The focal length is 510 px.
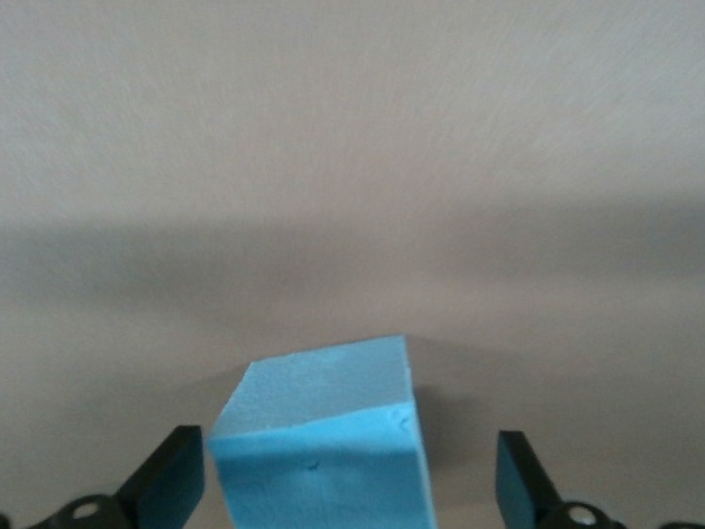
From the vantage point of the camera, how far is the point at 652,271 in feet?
0.576

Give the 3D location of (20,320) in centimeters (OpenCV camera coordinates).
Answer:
(-11.7, 2.0, 18.5)

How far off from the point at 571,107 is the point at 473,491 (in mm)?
147

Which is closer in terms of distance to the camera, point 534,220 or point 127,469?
point 534,220

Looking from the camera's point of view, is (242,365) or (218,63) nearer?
(218,63)

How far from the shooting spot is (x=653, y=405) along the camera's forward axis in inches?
7.25

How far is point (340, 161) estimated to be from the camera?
174mm

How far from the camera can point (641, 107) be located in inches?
6.54

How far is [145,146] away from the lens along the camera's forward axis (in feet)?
0.564

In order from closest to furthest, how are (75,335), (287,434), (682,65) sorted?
(287,434) → (682,65) → (75,335)

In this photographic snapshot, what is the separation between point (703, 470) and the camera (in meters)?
0.188

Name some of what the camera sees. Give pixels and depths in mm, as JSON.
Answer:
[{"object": "blue block", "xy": [320, 472], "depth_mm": 132}]

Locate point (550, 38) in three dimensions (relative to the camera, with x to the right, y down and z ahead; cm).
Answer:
(6.6, -7.5, 16.4)

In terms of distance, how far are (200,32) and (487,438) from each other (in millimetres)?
175

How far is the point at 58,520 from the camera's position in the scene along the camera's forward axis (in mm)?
108

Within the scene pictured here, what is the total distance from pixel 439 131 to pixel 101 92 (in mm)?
112

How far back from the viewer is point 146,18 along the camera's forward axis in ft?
0.541

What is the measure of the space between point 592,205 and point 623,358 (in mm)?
59
